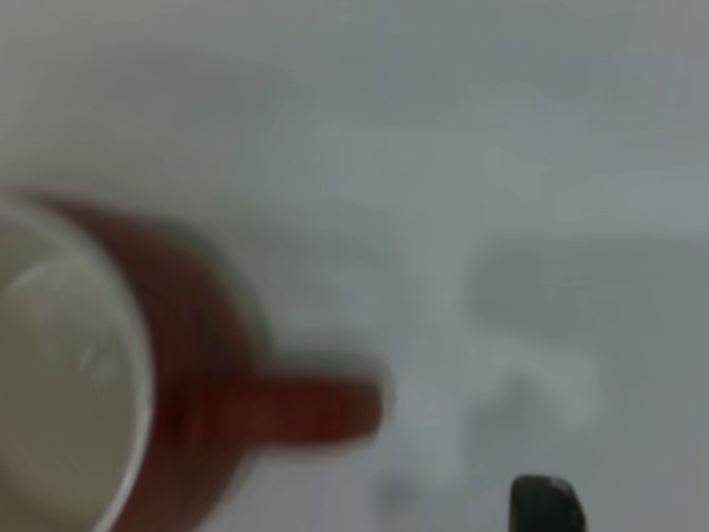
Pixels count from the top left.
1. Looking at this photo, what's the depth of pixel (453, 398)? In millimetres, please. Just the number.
258
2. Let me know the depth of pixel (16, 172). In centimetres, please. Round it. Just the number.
28
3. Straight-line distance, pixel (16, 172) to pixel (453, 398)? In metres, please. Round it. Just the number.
0.14
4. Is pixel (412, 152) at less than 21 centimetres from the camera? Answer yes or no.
no
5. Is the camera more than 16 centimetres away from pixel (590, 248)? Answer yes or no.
yes
